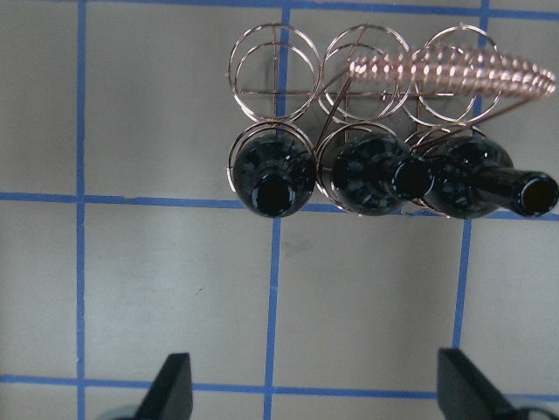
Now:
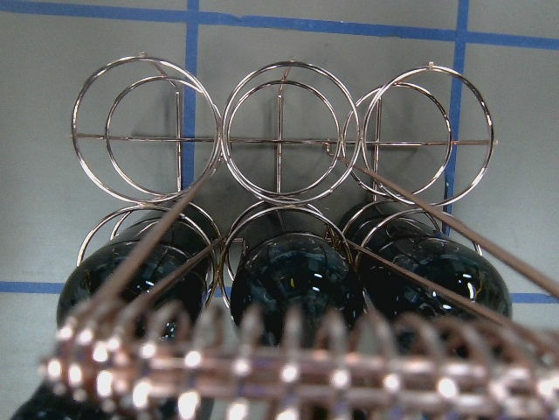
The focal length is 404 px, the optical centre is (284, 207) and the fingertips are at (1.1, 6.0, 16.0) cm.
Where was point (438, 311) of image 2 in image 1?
[467, 172]
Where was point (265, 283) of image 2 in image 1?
[356, 157]
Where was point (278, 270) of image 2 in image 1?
[362, 150]
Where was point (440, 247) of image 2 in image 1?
[469, 137]
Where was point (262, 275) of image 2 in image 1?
[352, 155]
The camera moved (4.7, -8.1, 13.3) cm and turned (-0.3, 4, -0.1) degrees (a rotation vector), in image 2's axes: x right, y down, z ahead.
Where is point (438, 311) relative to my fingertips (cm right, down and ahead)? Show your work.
In image 1: (467, 172)
Lens distortion: small
Corrected for the turn = (467, 172) rotated by (0.3, -4, 0.1) degrees = (434, 171)
Disparity in y = 171 - 311 = -140 px
Pixels from centre = 171 - 207 = -36 px
Depth = (focal length * move down - pixels from centre * move ahead) / disparity = (404 * (-8.1) - (-36) * 13.3) / (-140) = (-3272.4 - (-478.8)) / (-140) = -2793.6 / (-140) = 20.0 cm
Right of the camera = (x - centre x) * depth / focal length = (438 - 284) * 20.0 / 404 = 7.6 cm
Down from the camera = (y - centre y) * depth / focal length = (311 - 207) * 20.0 / 404 = 5.1 cm
From the fingertips = (right, down, depth) - fingertips = (7.6, 5.1, 20.0) - (1.1, 6.0, 16.0) = (6.5, -0.9, 4.0) cm
Between the fingers? no
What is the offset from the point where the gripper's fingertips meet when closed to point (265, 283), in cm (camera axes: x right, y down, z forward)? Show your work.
In image 1: (356, 157)
Lens distortion: small
Corrected for the turn = (356, 157) rotated by (0.3, -4, 0.1) degrees = (327, 155)
Disparity in y = 155 - 283 = -128 px
Pixels from centre = 155 - 207 = -52 px
Depth = (focal length * move down - pixels from centre * move ahead) / disparity = (404 * (-8.1) - (-52) * 13.3) / (-128) = (-3272.4 - (-691.6)) / (-128) = -2580.8 / (-128) = 20.2 cm
Right of the camera = (x - centre x) * depth / focal length = (265 - 284) * 20.2 / 404 = -1.0 cm
Down from the camera = (y - centre y) * depth / focal length = (283 - 207) * 20.2 / 404 = 3.8 cm
From the fingertips = (right, down, depth) - fingertips = (-1.0, 3.8, 20.2) - (1.1, 6.0, 16.0) = (-2.1, -2.2, 4.2) cm
Between the fingers? no
